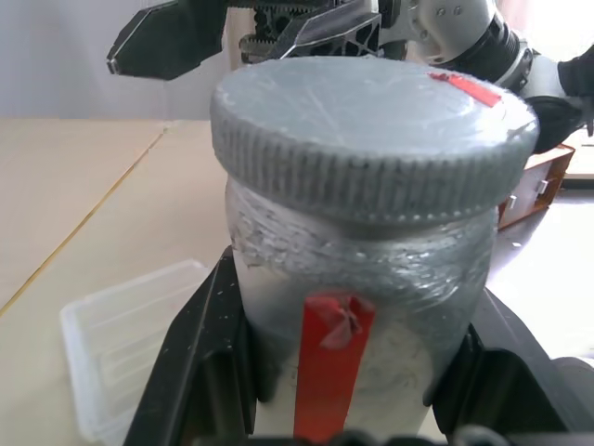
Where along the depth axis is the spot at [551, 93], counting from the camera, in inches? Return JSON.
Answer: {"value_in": 10.6}
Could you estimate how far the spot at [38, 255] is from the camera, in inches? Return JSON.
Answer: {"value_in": 13.4}
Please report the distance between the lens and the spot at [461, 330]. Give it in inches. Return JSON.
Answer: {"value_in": 2.4}
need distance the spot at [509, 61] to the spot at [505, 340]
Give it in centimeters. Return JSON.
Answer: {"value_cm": 26.6}
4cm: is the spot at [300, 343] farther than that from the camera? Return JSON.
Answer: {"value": true}
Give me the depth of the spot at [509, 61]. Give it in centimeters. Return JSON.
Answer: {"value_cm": 25.8}
